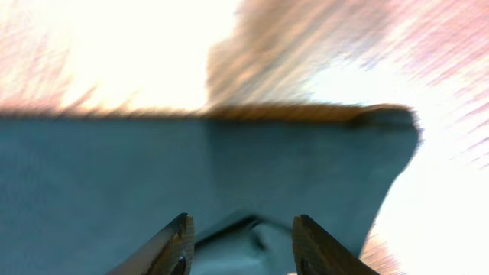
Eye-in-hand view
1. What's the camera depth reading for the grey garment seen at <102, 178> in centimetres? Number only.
18.0
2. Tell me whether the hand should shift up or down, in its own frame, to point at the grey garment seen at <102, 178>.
down
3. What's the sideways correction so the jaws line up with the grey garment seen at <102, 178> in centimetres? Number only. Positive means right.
-10.2
